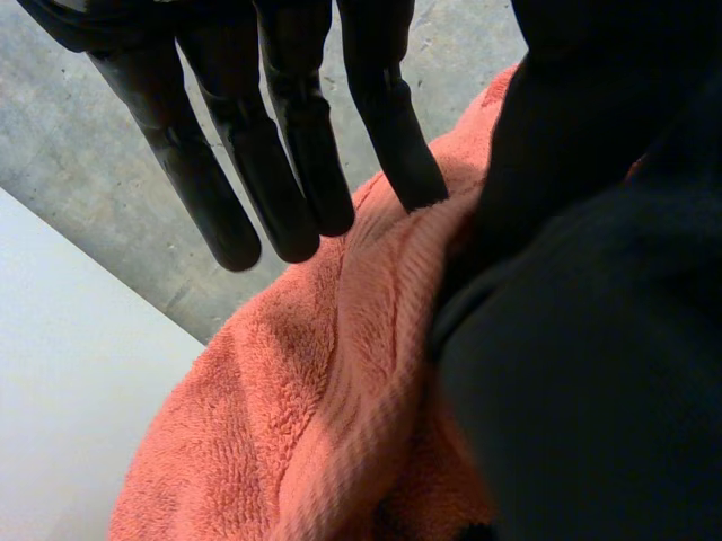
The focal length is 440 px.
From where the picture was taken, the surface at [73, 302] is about 15 inches away.
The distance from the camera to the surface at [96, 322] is 15 inches.
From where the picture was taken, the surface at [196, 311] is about 18 inches away.
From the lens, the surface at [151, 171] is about 17 inches away.
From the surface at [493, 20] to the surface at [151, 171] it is 15 inches.
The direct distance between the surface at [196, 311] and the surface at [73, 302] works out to 4 inches.
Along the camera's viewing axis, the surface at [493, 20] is 19 inches out.
